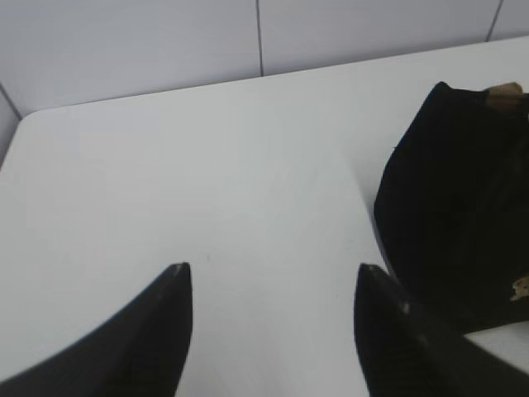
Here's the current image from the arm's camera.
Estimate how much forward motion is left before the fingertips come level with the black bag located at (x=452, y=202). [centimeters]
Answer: roughly 16.6cm
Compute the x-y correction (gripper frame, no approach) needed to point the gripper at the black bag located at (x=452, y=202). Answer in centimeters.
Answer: 12.8cm right, then 3.9cm down
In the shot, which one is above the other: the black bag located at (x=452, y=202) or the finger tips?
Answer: the black bag located at (x=452, y=202)
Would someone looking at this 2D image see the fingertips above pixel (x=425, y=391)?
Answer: yes
